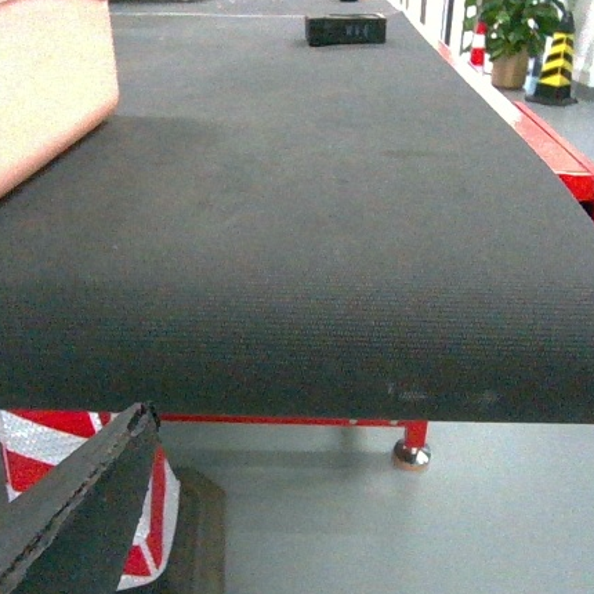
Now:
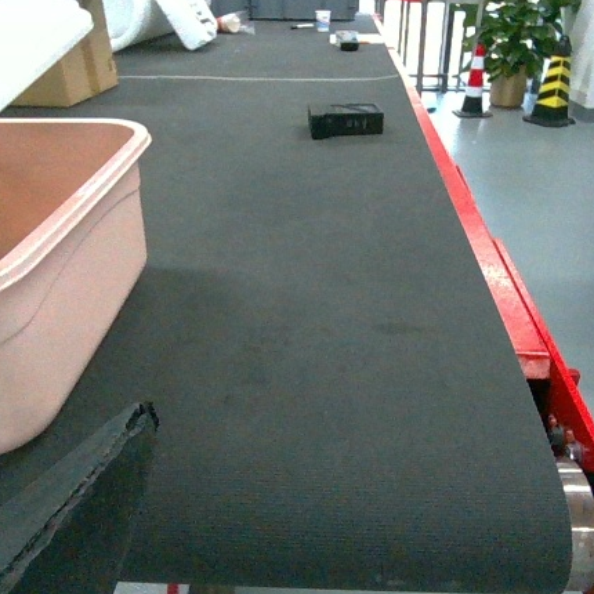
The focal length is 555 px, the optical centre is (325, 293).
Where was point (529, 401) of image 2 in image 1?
[575, 205]
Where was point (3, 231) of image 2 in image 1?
out of view
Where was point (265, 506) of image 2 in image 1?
[244, 293]
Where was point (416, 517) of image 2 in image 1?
[440, 305]
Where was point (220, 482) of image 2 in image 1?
[186, 270]
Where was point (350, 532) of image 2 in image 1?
[354, 321]
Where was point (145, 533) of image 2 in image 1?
[86, 322]
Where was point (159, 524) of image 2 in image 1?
[104, 311]
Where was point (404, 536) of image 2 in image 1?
[424, 326]
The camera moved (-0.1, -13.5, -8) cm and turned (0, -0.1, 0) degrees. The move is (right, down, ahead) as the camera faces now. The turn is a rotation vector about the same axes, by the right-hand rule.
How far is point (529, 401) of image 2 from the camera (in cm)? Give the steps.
In image 1: (575, 205)
Lens distortion: small
Corrected for the turn = (575, 205) rotated by (0, 0.1, 0) degrees = (576, 205)
Parallax in y = 205 − 401 = -196 px
Pixels from centre = 205 − 293 = -88 px
Depth = (focal length × move down − pixels from centre × move ahead) ÷ parallax = (555 × (-13.5) − (-88) × (-8)) ÷ (-196) = (-7492.5 − 704) ÷ (-196) = -8196.5 ÷ (-196) = 41.8 cm
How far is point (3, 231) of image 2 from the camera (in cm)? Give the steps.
In image 1: out of view, so can't triangulate
Estimated depth ≈ 57.2 cm
